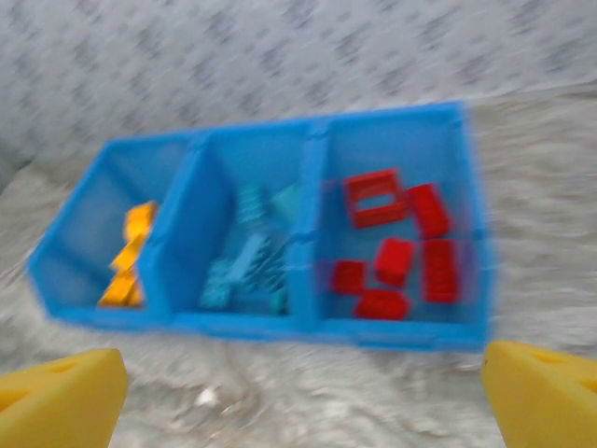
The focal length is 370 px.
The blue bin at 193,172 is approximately 25 centimetres in width.
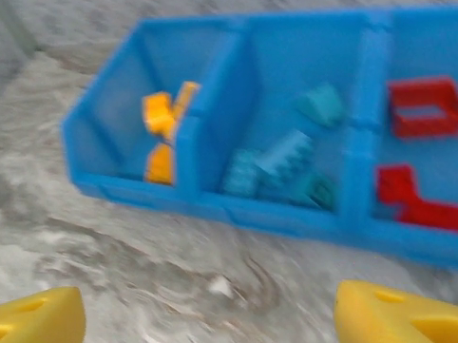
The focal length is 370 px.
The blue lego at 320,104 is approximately 4 centimetres in width.
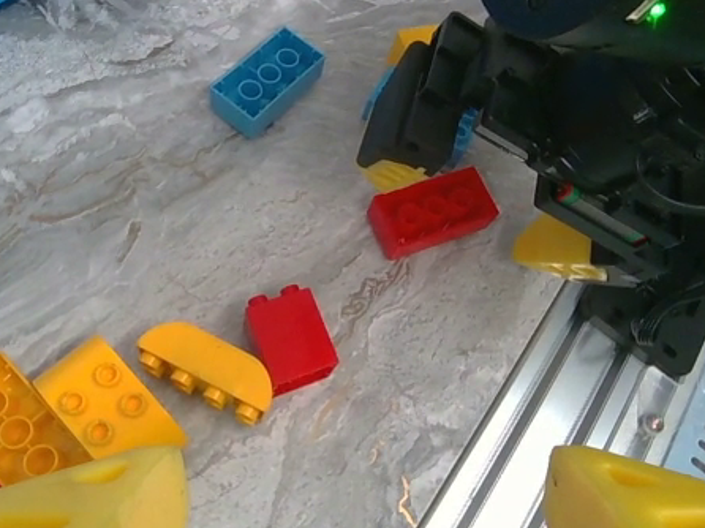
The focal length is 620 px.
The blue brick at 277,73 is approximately 4 centimetres in width.
